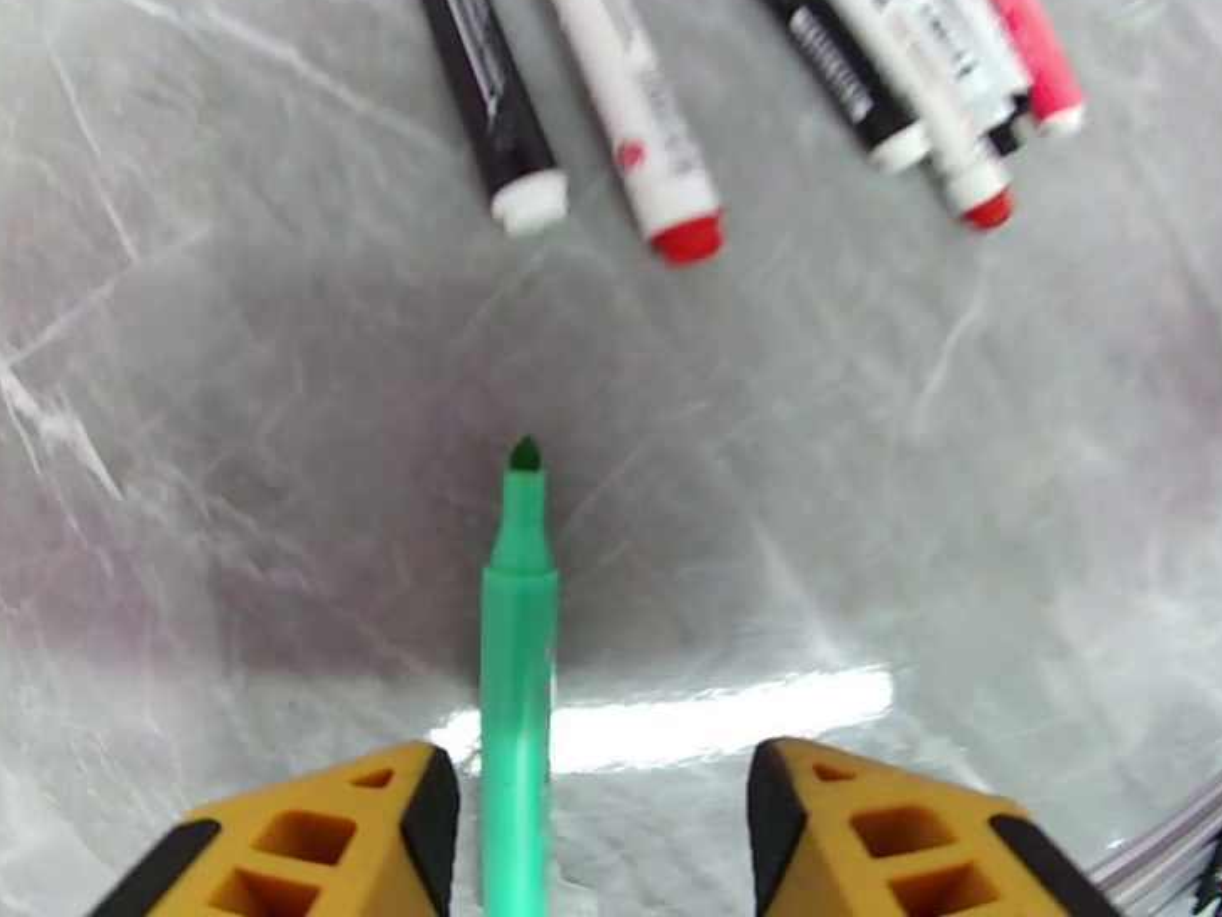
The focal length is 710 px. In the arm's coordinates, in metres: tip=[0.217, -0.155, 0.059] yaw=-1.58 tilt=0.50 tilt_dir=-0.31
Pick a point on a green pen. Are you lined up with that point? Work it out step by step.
Green pen: at (519, 588)
Where the gripper would land: (576, 650)
Offset right in the image ≈ -0.012 m
Offset up in the image ≈ 0.017 m
Image right, in the arm's axes = (cos(yaw), sin(yaw)) = (cos(-1.58), sin(-1.58)) = (-0.009, -1.000)
Image up, in the arm's axes = (-sin(yaw), cos(yaw)) = (1.000, -0.009)
Move = offset right * image right + offset up * image up = -0.012 * (-0.009, -1.000) + 0.017 * (1.000, -0.009) = (0.017, 0.012) m
New position = tip + move = (0.217, -0.155) + (0.017, 0.012) = (0.234, -0.143) m
Length of the move = sqrt(0.017^2 + 0.012^2) = 0.021 m
Lined up (within 0.02 m)? 0.021 >= 0.02, so no
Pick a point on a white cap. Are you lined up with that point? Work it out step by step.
White cap: at (532, 202)
Where the gripper would land: (576, 650)
Offset right in the image ≈ -0.011 m
Offset up in the image ≈ 0.090 m
Image right, in the arm's axes = (cos(yaw), sin(yaw)) = (cos(-1.58), sin(-1.58)) = (-0.009, -1.000)
Image up, in the arm's axes = (-sin(yaw), cos(yaw)) = (1.000, -0.009)
Move = offset right * image right + offset up * image up = -0.011 * (-0.009, -1.000) + 0.090 * (1.000, -0.009) = (0.090, 0.010) m
New position = tip + move = (0.217, -0.155) + (0.090, 0.010) = (0.307, -0.145) m
Length of the move = sqrt(0.090^2 + 0.010^2) = 0.091 m
Lined up (within 0.02 m)? 0.091 >= 0.02, so no
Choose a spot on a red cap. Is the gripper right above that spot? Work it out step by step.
Red cap: at (692, 241)
Where the gripper would land: (576, 650)
Offset right in the image ≈ 0.021 m
Offset up in the image ≈ 0.084 m
Image right, in the arm's axes = (cos(yaw), sin(yaw)) = (cos(-1.58), sin(-1.58)) = (-0.009, -1.000)
Image up, in the arm's axes = (-sin(yaw), cos(yaw)) = (1.000, -0.009)
Move = offset right * image right + offset up * image up = 0.021 * (-0.009, -1.000) + 0.084 * (1.000, -0.009) = (0.084, -0.022) m
New position = tip + move = (0.217, -0.155) + (0.084, -0.022) = (0.301, -0.177) m
Length of the move = sqrt(0.084^2 + (-0.022)^2) = 0.087 m
Lined up (within 0.02 m)? 0.087 >= 0.02, so no
